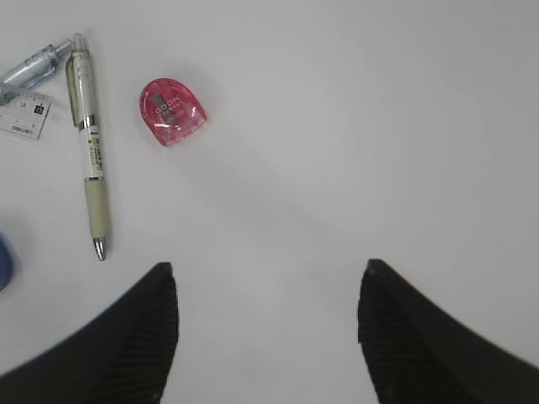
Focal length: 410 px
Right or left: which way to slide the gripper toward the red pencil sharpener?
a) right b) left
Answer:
b) left
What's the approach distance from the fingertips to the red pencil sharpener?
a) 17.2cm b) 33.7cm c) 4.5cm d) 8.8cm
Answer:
a) 17.2cm
